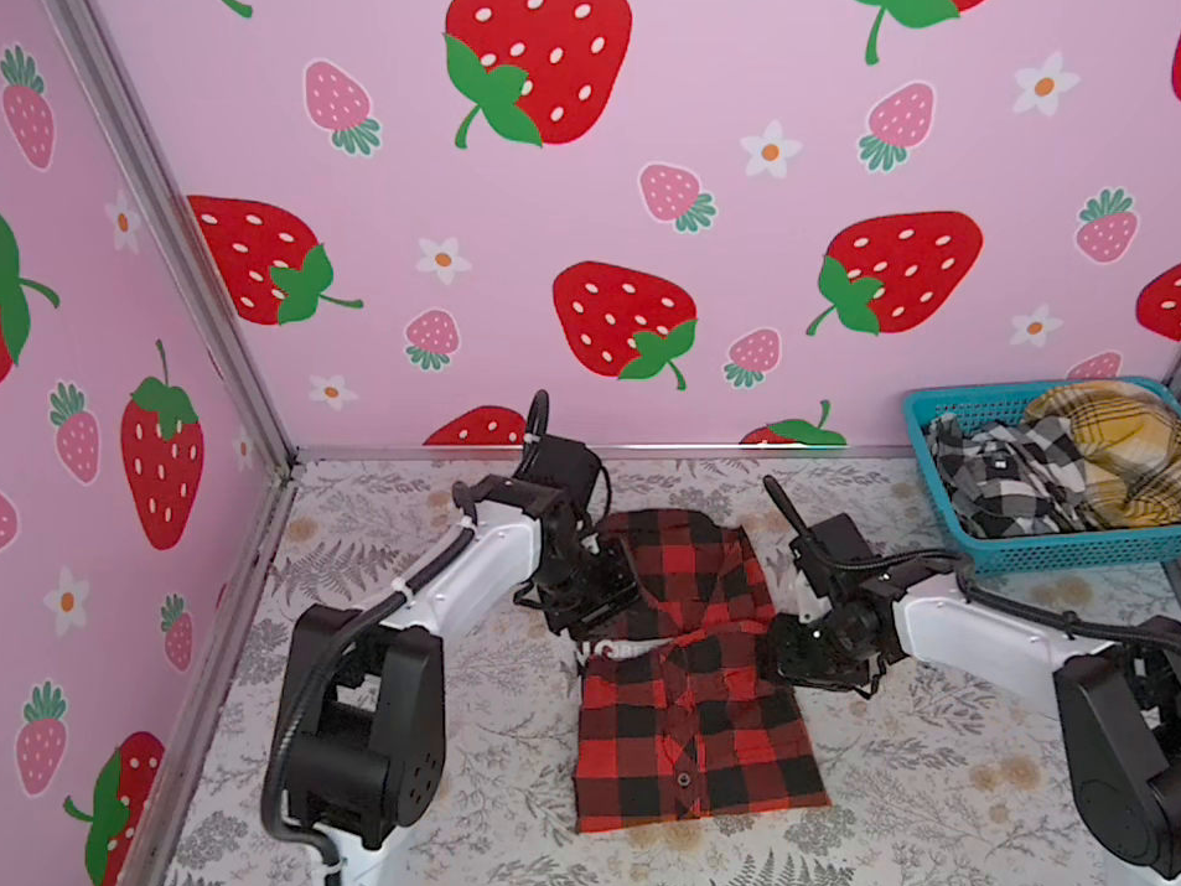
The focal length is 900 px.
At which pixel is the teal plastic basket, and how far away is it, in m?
(1036, 473), 1.082 m
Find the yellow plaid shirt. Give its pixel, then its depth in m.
(1139, 464), 1.085 m
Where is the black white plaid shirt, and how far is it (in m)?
(1026, 478), 1.075 m
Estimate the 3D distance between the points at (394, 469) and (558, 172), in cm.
46.5
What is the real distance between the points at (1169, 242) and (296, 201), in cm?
98.2
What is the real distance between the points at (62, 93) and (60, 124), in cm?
4.5
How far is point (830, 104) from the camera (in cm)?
92.0
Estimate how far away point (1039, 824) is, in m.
0.909
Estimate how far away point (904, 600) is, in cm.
70.8
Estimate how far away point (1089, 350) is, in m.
1.161
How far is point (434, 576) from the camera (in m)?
0.620
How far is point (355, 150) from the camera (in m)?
0.942
